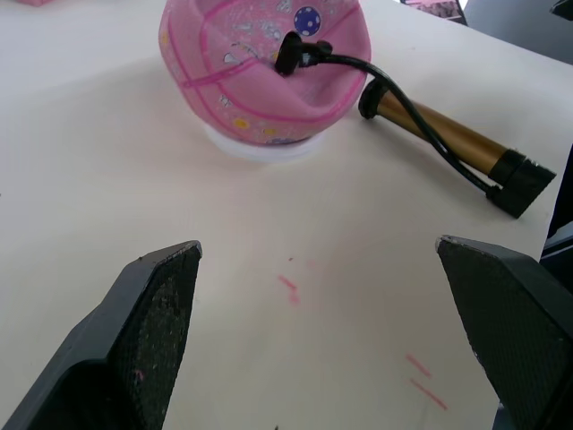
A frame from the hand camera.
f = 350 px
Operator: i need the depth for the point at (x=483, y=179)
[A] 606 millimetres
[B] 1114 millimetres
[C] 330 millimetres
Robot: C
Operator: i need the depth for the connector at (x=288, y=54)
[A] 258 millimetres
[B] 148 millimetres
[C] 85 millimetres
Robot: A
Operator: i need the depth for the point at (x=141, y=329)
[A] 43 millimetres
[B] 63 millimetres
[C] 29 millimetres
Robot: B
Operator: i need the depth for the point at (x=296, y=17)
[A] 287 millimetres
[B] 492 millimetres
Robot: A
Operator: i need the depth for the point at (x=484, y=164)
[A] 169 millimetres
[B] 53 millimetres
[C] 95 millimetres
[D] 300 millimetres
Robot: D
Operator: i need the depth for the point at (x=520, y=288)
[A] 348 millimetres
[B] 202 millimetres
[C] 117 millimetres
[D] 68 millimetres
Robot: D
